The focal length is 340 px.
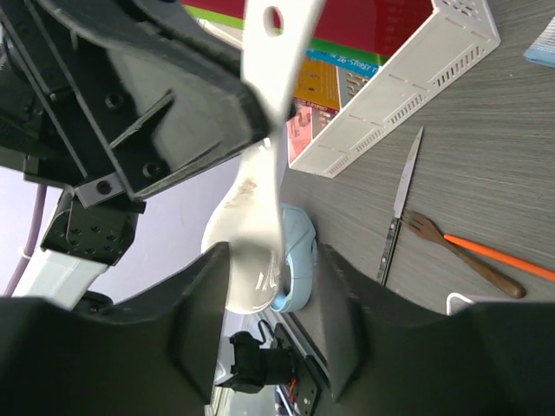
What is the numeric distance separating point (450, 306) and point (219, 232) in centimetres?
15.4

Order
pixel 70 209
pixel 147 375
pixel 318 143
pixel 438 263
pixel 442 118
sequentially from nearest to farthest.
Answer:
1. pixel 147 375
2. pixel 70 209
3. pixel 438 263
4. pixel 442 118
5. pixel 318 143

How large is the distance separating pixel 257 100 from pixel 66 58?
9.0cm

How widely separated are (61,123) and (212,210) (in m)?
0.693

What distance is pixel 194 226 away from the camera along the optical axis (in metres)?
0.827

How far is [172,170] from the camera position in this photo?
13.0 centimetres

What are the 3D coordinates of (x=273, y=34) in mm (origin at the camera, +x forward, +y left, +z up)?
(74, 1, 38)

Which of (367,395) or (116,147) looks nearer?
(367,395)

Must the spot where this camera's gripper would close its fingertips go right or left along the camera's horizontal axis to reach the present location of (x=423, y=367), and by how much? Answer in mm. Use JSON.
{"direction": "right", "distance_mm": 24}

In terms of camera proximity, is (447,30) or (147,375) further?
(447,30)

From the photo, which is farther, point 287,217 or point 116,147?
point 287,217

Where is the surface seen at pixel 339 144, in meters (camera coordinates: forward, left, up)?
(0.515, -0.092, 0.096)

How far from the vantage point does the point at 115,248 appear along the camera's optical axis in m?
0.263

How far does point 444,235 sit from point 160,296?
0.358 meters

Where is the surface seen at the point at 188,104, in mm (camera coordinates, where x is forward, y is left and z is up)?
(97, 26, 30)

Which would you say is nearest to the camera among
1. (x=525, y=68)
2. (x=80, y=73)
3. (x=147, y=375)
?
(x=147, y=375)

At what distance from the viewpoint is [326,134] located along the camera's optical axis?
0.493m

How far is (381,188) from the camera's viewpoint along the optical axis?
0.487 meters

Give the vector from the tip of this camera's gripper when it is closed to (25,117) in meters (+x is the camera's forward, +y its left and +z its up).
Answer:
(0.037, 0.138, 0.068)

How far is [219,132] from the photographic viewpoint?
0.091 meters

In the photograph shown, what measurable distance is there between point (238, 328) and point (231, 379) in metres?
0.413

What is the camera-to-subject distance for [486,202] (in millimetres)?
333

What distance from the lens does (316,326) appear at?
58.4 centimetres

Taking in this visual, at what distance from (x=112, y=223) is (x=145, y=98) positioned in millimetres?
148

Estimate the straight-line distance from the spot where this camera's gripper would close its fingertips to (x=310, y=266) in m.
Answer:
0.461

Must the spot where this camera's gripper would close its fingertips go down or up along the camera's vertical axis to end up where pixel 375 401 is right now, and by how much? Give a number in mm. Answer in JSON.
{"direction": "down", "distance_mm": 22}

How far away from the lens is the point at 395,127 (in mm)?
477
